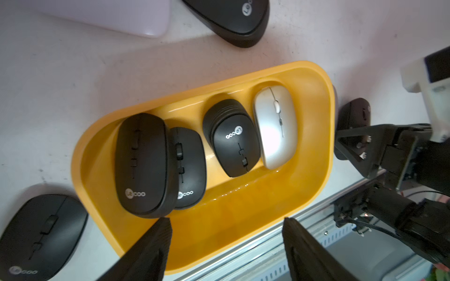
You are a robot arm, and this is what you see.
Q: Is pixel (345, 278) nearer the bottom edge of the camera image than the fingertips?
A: yes
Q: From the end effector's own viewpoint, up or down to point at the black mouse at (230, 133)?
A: up
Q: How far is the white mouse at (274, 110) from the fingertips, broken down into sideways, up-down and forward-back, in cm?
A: 6.1 to the right; 2.9 up; 12.6 forward
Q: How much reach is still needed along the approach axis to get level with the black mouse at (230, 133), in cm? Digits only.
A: 9.6
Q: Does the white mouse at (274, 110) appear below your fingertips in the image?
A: no
